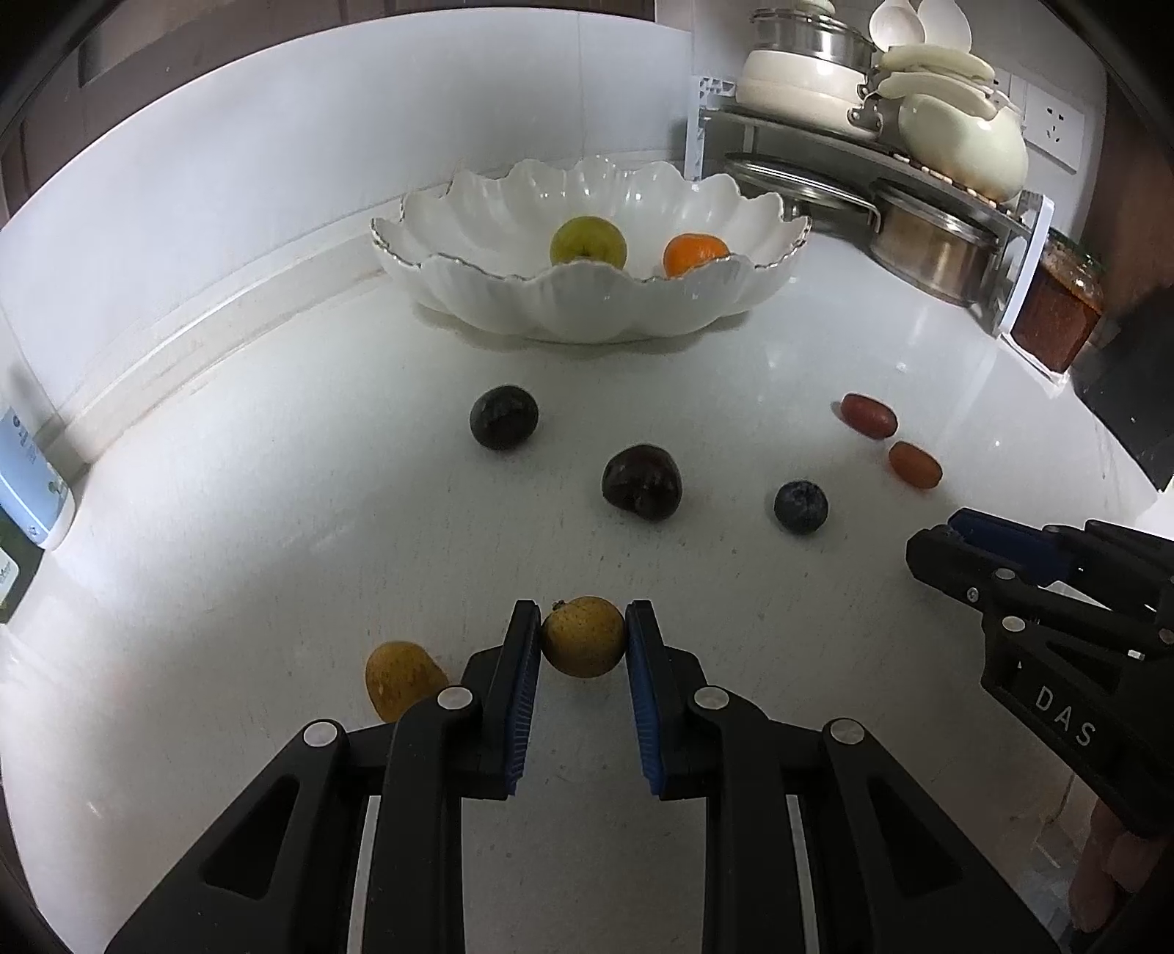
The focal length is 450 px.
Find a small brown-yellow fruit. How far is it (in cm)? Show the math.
Location: (585, 641)
Edge pixels: (584, 596), (584, 678)
Span in pixels = 678 - 596 = 82 px
Real span: about 2.1 cm
Distance from the camera = focal length * real span / span in pixels = 450 * 2.1 / 82 = 11.5 cm
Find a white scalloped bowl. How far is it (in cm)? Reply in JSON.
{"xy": [470, 249], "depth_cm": 30.4}
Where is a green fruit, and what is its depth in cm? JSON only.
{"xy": [588, 236], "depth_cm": 23.8}
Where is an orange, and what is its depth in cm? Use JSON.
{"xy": [690, 249], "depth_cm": 24.7}
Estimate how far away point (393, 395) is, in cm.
22.4
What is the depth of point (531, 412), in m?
0.186
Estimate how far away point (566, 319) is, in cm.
19.1
